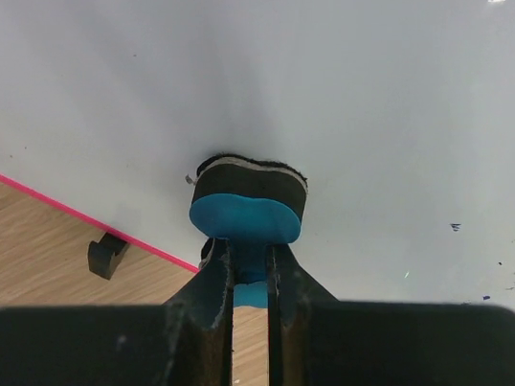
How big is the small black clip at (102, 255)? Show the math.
Physical size ~ 2.4 cm
Opposite edges: (93, 273), (114, 235)
Size in the image = sqrt((114 - 93)**2 + (273 - 235)**2) = 43 px
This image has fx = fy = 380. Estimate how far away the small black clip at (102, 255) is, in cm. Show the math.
Distance from the camera = focal length * physical size / size in the image = 380 * 2.4 / 43 = 21.2 cm
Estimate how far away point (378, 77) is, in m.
0.10
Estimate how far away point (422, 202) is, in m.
0.14
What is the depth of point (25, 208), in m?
0.22
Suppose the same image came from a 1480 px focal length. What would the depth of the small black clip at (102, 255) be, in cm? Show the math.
Distance from the camera = focal length * physical size / size in the image = 1480 * 2.4 / 43 = 82.6 cm
